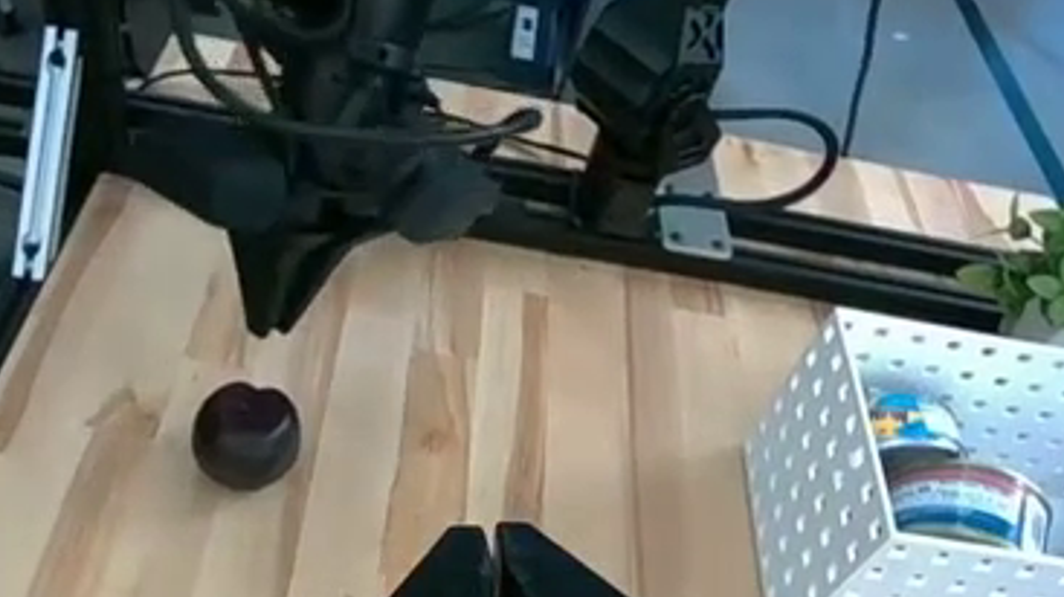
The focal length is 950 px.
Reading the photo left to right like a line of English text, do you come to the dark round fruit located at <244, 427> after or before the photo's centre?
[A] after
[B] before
B

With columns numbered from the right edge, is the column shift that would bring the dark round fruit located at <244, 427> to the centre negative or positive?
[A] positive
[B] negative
B

